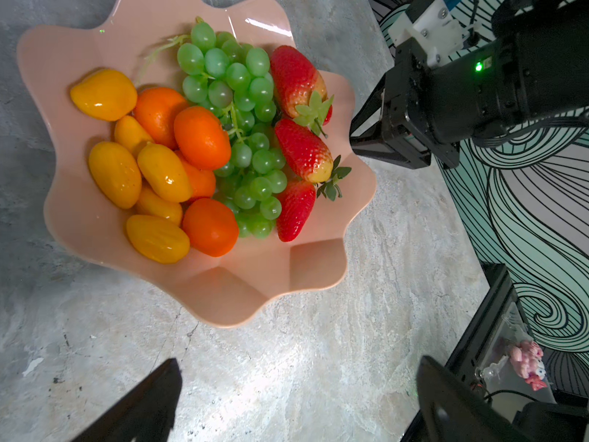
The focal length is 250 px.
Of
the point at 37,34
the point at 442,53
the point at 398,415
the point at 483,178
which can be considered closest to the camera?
the point at 37,34

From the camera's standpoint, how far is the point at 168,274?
0.523ft

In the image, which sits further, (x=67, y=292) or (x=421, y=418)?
(x=421, y=418)

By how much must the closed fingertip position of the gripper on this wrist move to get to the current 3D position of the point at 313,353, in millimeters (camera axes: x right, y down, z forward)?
(18, 76, 158)

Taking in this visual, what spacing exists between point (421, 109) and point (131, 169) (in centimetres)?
20.6

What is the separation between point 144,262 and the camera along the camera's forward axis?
0.152 meters

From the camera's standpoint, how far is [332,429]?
24.8 centimetres

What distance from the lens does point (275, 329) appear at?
0.239 meters

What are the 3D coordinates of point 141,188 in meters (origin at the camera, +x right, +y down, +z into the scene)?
(-0.100, -0.020, 0.165)

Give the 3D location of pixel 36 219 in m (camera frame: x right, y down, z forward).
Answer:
(-0.177, -0.001, 0.174)

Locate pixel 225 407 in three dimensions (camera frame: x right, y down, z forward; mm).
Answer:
(-58, 147, 207)

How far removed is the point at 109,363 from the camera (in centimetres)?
17.8

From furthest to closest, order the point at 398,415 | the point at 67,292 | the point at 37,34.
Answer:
the point at 398,415
the point at 67,292
the point at 37,34

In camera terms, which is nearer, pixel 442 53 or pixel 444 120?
pixel 444 120

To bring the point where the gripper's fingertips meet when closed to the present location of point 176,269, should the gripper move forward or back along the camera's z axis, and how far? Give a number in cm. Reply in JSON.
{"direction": "forward", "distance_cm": 7.3}

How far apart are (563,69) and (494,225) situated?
1.355 ft

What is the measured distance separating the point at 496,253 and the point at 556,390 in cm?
31.6

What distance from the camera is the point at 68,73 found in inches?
5.90

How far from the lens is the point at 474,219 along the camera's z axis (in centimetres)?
48.5

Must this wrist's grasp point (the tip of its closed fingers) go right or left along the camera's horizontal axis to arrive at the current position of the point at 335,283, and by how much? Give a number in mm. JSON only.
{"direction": "right", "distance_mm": 31}

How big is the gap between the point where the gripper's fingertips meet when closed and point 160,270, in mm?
110

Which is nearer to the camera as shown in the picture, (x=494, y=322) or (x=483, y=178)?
(x=494, y=322)

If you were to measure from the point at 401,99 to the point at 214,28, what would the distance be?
0.537 feet

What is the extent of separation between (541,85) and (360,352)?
0.869 ft

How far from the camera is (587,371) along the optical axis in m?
0.448

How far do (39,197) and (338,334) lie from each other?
0.920 ft

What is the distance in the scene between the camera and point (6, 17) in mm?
187
